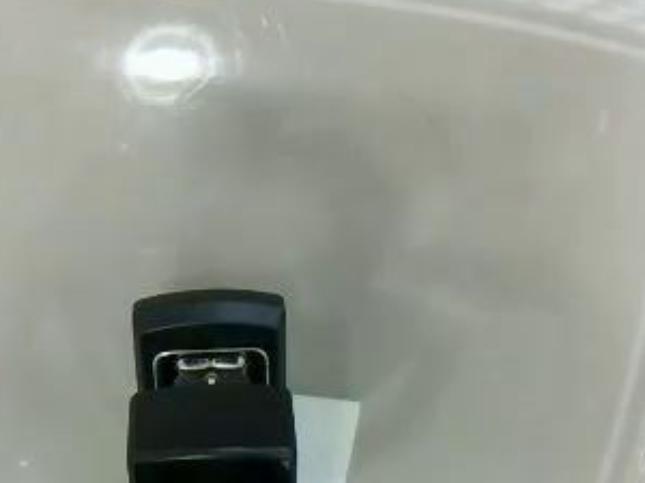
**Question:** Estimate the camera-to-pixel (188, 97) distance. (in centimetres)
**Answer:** about 18.0 centimetres

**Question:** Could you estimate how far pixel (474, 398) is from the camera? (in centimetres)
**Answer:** about 19.9 centimetres

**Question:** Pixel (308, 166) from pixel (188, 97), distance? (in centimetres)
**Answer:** about 3.3 centimetres

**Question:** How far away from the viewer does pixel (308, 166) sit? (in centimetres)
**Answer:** about 18.5 centimetres

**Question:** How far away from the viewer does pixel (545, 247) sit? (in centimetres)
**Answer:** about 19.3 centimetres

